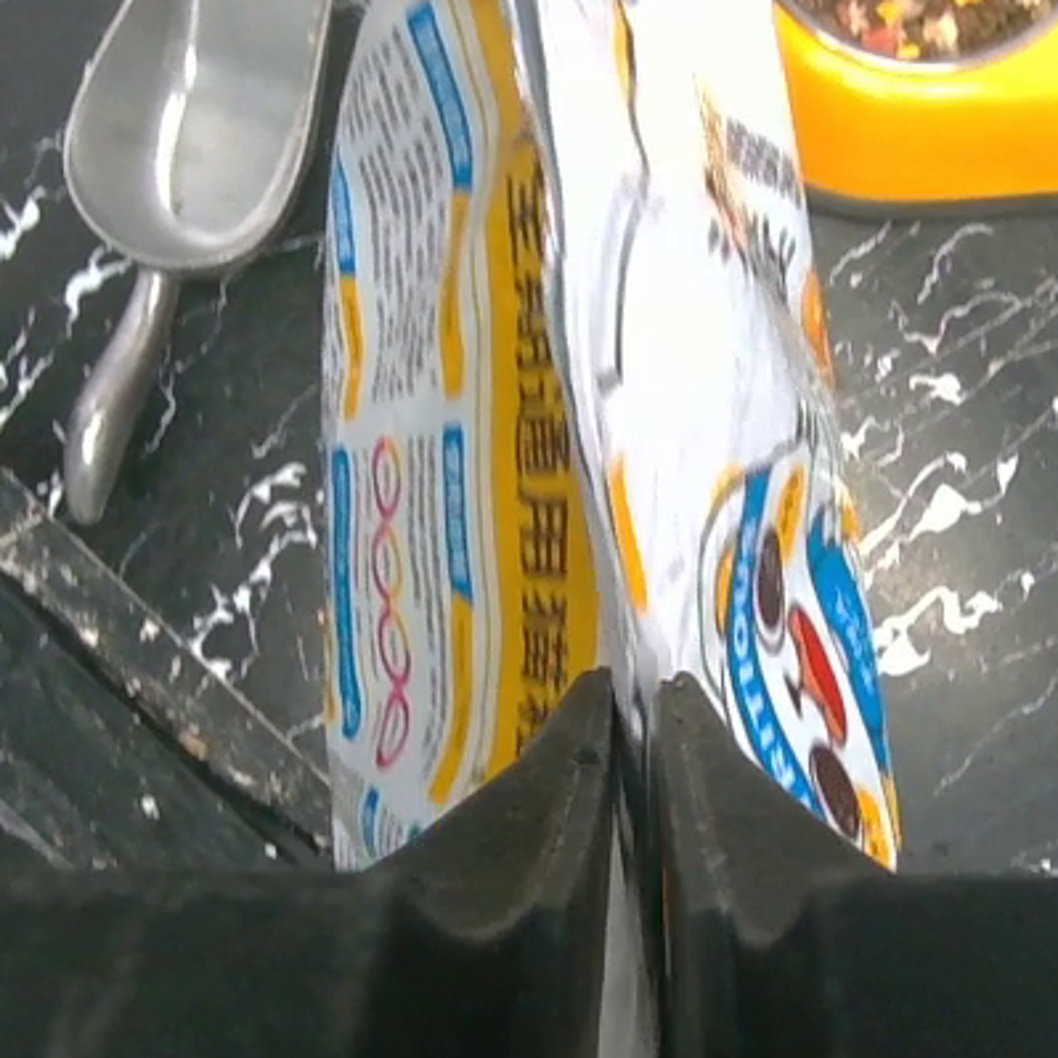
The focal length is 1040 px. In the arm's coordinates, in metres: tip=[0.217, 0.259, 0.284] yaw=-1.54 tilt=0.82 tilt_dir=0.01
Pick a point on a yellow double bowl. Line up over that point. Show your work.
Yellow double bowl: pixel (993, 136)
Where the gripper would land: (638, 697)
Error right in the image: about 0.131 m
Error up in the image: about 0.163 m
Image right, in the arm's axes = (cos(yaw), sin(yaw)) = (cos(-1.54), sin(-1.54)) = (0.031, -1.000)
Image up, in the arm's axes = (-sin(yaw), cos(yaw)) = (1.000, 0.031)
Move = error right * image right + error up * image up = 0.131 * (0.031, -1.000) + 0.163 * (1.000, 0.031) = (0.167, -0.126) m
New position = tip + move = (0.217, 0.259) + (0.167, -0.126) = (0.384, 0.133) m
Length of the move = sqrt(0.167^2 + (-0.126)^2) = 0.209 m
Lined up before moving (within 0.02 m)? 0.209 >= 0.02, so no
